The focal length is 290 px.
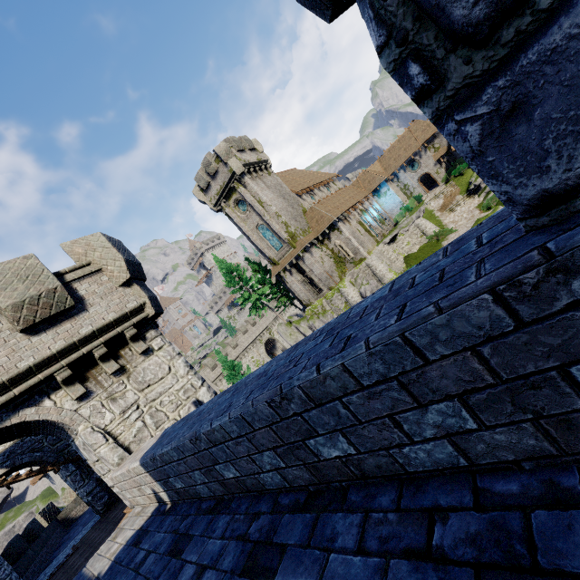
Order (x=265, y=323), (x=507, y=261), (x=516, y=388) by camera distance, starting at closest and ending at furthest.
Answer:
(x=507, y=261)
(x=516, y=388)
(x=265, y=323)

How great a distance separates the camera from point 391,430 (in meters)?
1.92

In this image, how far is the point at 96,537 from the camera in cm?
1005

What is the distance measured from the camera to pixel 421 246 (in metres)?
34.8

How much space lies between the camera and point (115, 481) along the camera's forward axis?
7.09m

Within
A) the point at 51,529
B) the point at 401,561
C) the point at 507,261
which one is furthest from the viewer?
the point at 51,529

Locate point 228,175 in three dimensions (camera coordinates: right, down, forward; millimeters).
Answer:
(-6809, -12761, 32281)

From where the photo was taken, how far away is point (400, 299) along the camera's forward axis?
1.91 m

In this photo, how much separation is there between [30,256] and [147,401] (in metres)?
5.19

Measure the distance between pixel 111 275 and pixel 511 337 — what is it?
10.7 m

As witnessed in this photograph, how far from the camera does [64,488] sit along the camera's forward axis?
132ft

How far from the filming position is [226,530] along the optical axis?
3340 millimetres

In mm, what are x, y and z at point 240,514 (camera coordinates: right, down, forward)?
(-576, 2618, 3385)

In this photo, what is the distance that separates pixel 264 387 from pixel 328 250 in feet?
107

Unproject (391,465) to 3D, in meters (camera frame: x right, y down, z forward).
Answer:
(0.72, 1.26, 2.08)

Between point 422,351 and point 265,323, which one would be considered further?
point 265,323

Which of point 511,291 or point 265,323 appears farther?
point 265,323

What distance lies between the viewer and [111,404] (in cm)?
817

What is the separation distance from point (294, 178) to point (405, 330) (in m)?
43.4

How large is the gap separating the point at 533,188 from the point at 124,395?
9.97 m

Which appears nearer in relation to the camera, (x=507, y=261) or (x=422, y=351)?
(x=507, y=261)

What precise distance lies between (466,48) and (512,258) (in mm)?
848

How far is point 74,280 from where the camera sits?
348 inches
